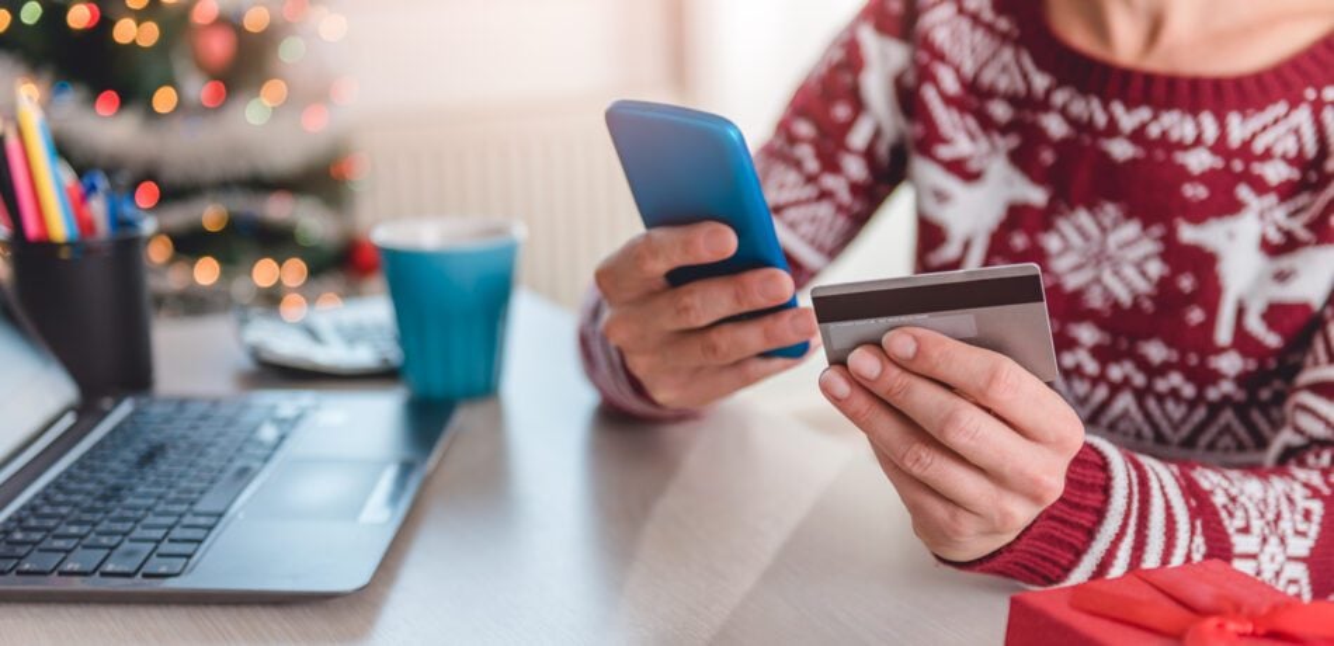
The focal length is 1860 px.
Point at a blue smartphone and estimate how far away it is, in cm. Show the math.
Position in the image: (697, 186)
Endpoints: (632, 101), (809, 348)
Apparent size = sqrt((809 - 632)**2 + (348 - 101)**2) = 304 px
Physical size ~ 12.7 cm
Depth = focal length * physical size / apparent size = 1860 * 12.7 / 304 = 77.7 cm
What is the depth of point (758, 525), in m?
0.826
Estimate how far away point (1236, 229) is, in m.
0.926
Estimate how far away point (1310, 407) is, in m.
0.843
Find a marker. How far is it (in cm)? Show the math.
Position in the image: (45, 172)
Endpoints: (21, 90), (66, 240)
Apparent size = sqrt((66 - 21)**2 + (240 - 90)**2) = 157 px
Physical size ~ 8.0 cm
Depth = focal length * physical size / apparent size = 1860 * 8.0 / 157 = 94.8 cm
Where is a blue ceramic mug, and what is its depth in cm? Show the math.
Position in the image: (451, 299)
Endpoints: (445, 218), (455, 399)
Apparent size = sqrt((455 - 445)**2 + (399 - 218)**2) = 181 px
Physical size ~ 9.6 cm
Depth = focal length * physical size / apparent size = 1860 * 9.6 / 181 = 98.7 cm
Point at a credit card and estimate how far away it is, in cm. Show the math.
Position in the image: (945, 312)
Endpoints: (816, 309), (1046, 315)
Apparent size = sqrt((1046 - 816)**2 + (315 - 309)**2) = 230 px
Physical size ~ 8.6 cm
Depth = focal length * physical size / apparent size = 1860 * 8.6 / 230 = 69.5 cm
